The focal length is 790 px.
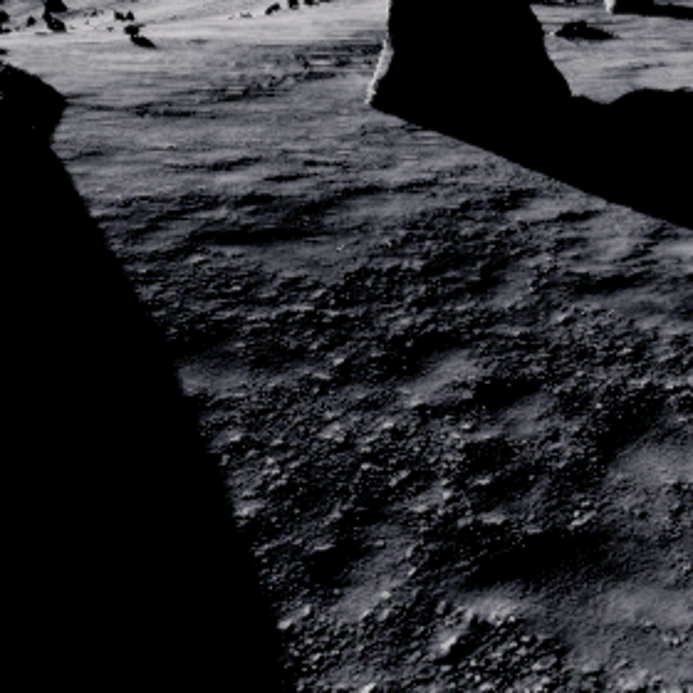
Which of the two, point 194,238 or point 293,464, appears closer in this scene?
point 293,464

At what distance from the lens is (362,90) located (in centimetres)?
1658

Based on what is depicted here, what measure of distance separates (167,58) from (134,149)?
8113mm

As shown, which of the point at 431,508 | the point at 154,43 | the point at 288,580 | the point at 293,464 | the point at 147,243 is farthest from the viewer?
the point at 154,43

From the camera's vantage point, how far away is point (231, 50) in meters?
21.3

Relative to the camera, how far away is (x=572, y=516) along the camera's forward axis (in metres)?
5.68

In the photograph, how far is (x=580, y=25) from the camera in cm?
2453

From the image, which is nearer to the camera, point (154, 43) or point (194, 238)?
point (194, 238)

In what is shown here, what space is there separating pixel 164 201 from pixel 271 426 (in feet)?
16.6

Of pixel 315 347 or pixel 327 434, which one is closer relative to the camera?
pixel 327 434

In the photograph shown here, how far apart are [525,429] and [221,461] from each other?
2.50 meters

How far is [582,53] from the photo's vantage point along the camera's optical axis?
21.1 m

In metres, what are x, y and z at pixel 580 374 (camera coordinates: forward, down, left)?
(7.14, 0.27, -2.20)

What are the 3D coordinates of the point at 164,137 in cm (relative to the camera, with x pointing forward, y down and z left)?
(1352, -326, 274)

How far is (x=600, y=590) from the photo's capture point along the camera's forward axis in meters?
5.09

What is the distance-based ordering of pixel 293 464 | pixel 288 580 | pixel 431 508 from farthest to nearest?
1. pixel 293 464
2. pixel 431 508
3. pixel 288 580

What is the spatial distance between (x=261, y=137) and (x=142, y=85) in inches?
190

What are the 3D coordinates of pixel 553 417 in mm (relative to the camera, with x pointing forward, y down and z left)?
(6672, 623, -1812)

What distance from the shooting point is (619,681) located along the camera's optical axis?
451 centimetres

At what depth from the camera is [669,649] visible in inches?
182

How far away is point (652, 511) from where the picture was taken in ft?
18.4

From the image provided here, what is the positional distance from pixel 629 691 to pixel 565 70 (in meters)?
17.1

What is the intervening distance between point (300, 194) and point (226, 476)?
221 inches
